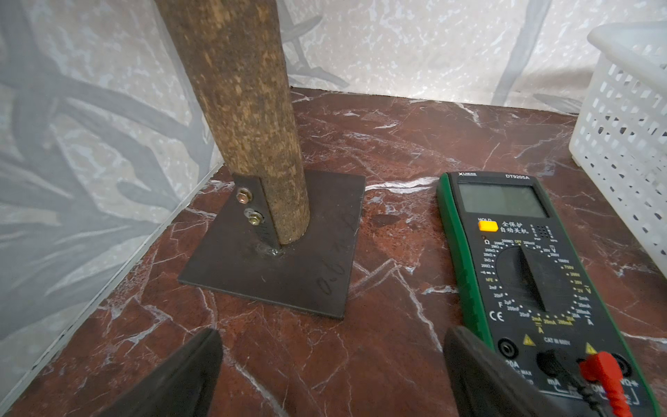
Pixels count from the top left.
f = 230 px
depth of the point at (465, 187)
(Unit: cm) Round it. 21
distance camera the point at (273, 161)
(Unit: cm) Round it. 15
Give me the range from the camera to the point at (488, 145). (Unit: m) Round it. 0.29
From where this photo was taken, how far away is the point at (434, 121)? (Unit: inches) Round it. 13
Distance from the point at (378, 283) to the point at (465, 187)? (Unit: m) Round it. 0.11
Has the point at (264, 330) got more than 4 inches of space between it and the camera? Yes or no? Yes.
